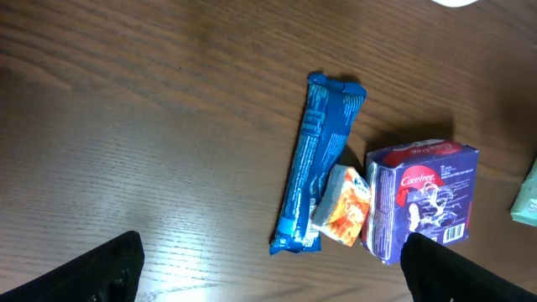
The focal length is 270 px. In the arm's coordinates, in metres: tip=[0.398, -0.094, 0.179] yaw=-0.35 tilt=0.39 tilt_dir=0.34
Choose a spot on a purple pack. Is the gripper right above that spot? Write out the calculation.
Purple pack: at (422, 171)
Going straight down, the gripper lands at: (211, 147)
Offset right in the image ≈ 0.207 m
Offset up in the image ≈ -0.024 m
Image right, in the arm's axes = (cos(yaw), sin(yaw)) = (cos(-0.35), sin(-0.35)) = (0.939, -0.343)
Image up, in the arm's axes = (-sin(yaw), cos(yaw)) = (0.343, 0.939)
Move = offset right × image right + offset up × image up = 0.207 × (0.939, -0.343) + (-0.024) × (0.343, 0.939) = (0.186, -0.094) m
New position = tip + move = (0.398, -0.094) + (0.186, -0.094) = (0.584, -0.188) m
Distance to move = √(0.186² + (-0.094)²) = 0.208 m
Lined up (within 0.02 m)? 0.208 ≥ 0.02, so no
